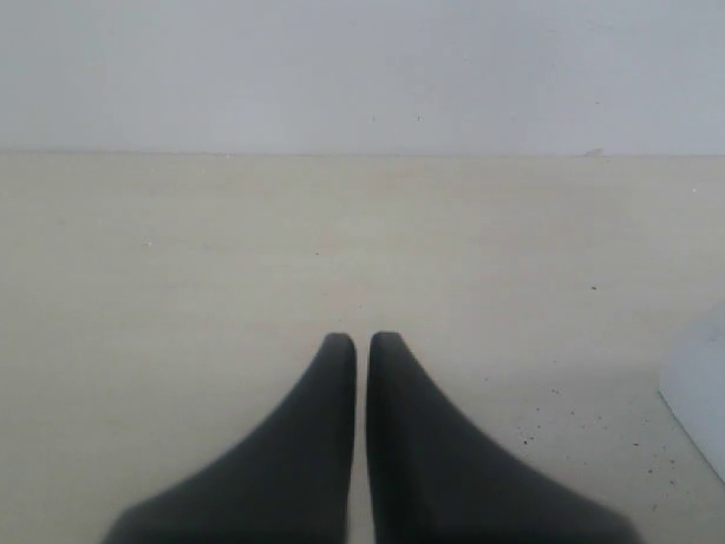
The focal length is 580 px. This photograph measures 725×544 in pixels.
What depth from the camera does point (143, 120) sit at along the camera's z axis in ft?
2.146

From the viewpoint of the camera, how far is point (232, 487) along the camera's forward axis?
6.3 cm

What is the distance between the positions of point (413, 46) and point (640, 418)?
45.0 centimetres

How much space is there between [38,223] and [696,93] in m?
0.743

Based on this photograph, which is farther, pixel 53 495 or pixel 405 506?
pixel 53 495

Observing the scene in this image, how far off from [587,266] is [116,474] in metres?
0.403

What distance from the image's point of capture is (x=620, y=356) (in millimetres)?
418

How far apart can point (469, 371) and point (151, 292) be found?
9.98 inches

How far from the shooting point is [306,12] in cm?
60.3

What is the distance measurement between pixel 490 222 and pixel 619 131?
273mm

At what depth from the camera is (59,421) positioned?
1.166 ft

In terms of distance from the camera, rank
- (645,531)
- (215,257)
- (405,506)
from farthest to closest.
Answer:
(215,257) > (645,531) > (405,506)

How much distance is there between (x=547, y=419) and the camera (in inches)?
14.42

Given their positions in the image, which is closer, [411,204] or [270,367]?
[270,367]

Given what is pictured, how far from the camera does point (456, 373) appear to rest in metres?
0.398

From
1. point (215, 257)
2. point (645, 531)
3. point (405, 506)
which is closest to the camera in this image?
point (405, 506)

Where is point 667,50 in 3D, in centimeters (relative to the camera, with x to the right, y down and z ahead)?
(35.3, -25.7, 66.5)

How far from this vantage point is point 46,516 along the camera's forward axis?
30.5 cm

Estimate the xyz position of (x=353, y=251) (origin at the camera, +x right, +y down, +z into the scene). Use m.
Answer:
(-0.008, -0.018, 0.524)

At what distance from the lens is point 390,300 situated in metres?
0.466

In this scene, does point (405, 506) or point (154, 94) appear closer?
point (405, 506)

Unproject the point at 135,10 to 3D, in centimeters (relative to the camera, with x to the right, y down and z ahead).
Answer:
(-22.9, -26.4, 58.1)

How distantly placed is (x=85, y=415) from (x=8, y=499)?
0.060 metres
